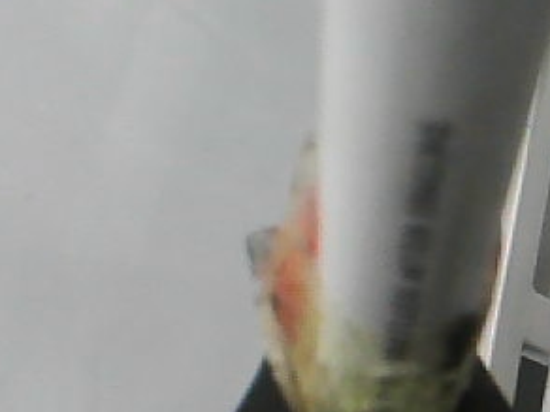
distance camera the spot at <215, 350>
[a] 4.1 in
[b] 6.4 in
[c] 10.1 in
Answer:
[c] 10.1 in
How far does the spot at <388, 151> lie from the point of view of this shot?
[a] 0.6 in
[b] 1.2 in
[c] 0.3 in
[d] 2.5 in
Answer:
[d] 2.5 in
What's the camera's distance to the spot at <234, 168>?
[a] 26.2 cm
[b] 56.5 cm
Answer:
[a] 26.2 cm
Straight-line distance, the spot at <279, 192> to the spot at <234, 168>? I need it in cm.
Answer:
1.8 cm
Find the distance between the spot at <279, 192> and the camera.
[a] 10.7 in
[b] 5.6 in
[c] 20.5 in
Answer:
[a] 10.7 in
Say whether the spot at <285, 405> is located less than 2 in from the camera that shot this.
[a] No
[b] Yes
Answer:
[a] No
